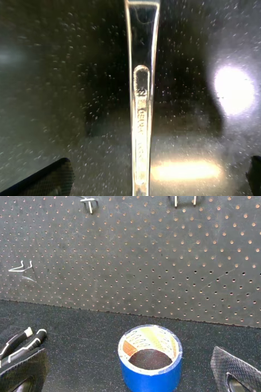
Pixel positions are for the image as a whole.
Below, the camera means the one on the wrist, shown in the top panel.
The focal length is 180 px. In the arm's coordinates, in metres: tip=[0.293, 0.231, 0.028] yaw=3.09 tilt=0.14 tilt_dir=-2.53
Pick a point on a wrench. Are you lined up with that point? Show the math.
Wrench: pixel (140, 113)
Going straight down, the gripper lands at: (154, 143)
Offset right in the picture ≈ -0.008 m
Offset up in the picture ≈ 0.024 m
Picture right, in the arm's axes = (cos(yaw), sin(yaw)) = (cos(3.09), sin(3.09)) = (-0.999, 0.052)
Picture up, in the arm's axes = (-sin(yaw), cos(yaw)) = (-0.052, -0.999)
Move = offset right * picture right + offset up * picture up = -0.008 * (-0.999, 0.052) + 0.024 * (-0.052, -0.999) = (0.007, -0.024) m
Target = tip + move = (0.293, 0.231) + (0.007, -0.024) = (0.300, 0.207) m
Length of the move = sqrt(0.007^2 + (-0.024)^2) = 0.025 m
Lined up (within 0.02 m)? 0.025 >= 0.02, so no
